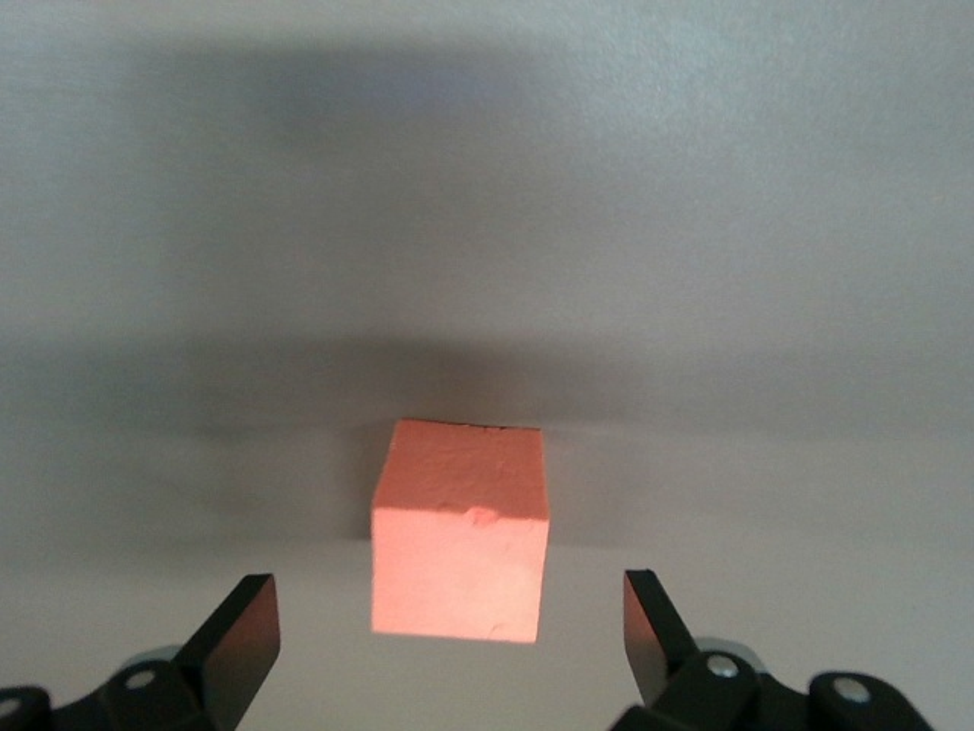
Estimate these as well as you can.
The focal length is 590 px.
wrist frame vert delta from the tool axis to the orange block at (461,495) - 9 millimeters up
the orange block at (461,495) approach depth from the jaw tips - 46 millimeters
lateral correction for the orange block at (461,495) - 1 millimeter to the right
